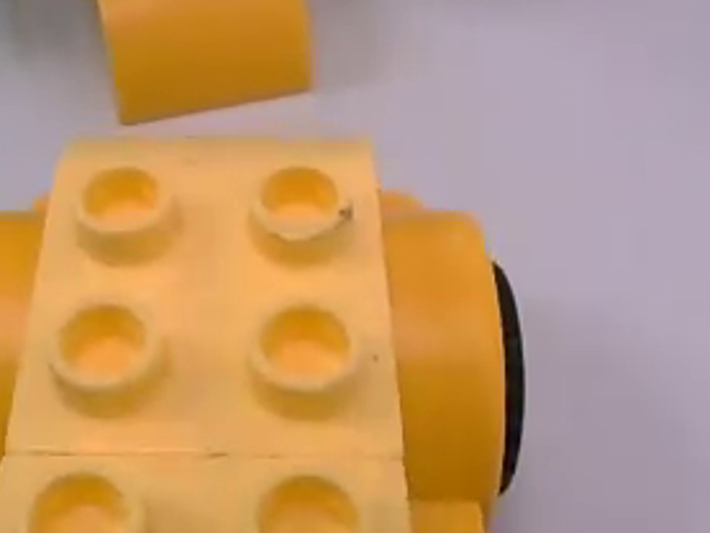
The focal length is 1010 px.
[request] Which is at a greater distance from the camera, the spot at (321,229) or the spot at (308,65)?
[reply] the spot at (308,65)
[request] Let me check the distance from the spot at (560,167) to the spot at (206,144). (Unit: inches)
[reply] 2.9 inches
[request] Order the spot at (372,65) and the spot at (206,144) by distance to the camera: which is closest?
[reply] the spot at (206,144)
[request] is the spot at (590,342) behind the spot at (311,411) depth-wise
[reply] yes
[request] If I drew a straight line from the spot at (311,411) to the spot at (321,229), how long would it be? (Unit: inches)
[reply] 0.7 inches
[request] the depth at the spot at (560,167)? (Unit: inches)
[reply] 6.2 inches
